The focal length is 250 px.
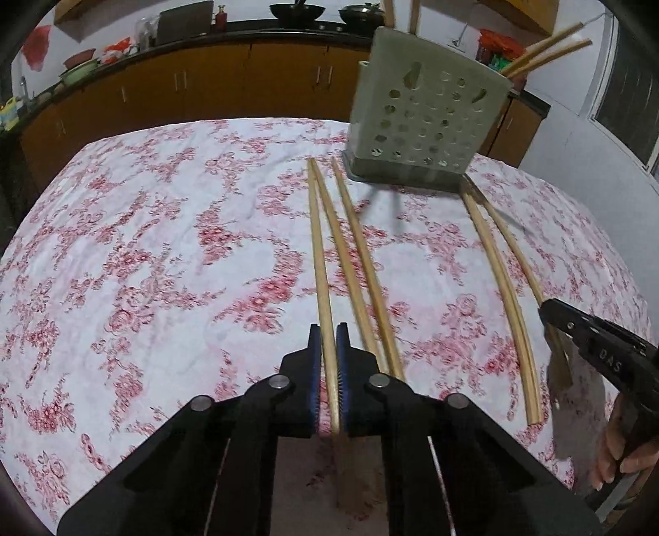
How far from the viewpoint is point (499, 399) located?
115 mm

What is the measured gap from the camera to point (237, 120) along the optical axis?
0.284m

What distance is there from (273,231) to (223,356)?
0.089 metres

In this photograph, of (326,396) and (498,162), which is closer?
(326,396)

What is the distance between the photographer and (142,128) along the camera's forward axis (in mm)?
1024

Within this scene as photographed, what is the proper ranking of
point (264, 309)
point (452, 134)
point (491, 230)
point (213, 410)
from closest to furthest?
point (213, 410), point (264, 309), point (452, 134), point (491, 230)

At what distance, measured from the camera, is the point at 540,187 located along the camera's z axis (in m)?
0.356

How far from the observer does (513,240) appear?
0.696 feet

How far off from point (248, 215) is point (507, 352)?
8.21 inches

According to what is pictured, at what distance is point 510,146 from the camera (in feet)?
4.282

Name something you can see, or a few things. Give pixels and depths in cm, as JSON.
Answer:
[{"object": "perforated holder", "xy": [424, 120], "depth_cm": 17.8}]

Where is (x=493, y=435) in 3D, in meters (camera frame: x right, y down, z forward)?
(0.047, 0.048, 0.049)

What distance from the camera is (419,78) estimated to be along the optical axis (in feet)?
0.473

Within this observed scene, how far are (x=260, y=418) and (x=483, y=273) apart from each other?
0.611 feet

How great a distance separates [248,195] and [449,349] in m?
0.181

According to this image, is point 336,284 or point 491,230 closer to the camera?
point 336,284

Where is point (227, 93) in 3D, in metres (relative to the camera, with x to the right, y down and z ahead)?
(-0.520, -0.893, 1.006)

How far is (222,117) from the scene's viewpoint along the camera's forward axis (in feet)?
3.643
